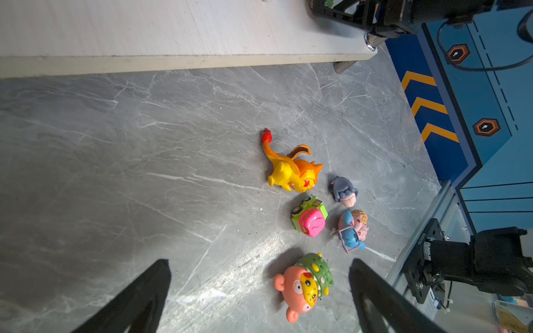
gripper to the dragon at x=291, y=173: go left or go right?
right
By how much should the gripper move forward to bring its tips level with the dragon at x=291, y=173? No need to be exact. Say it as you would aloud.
twelve centimetres
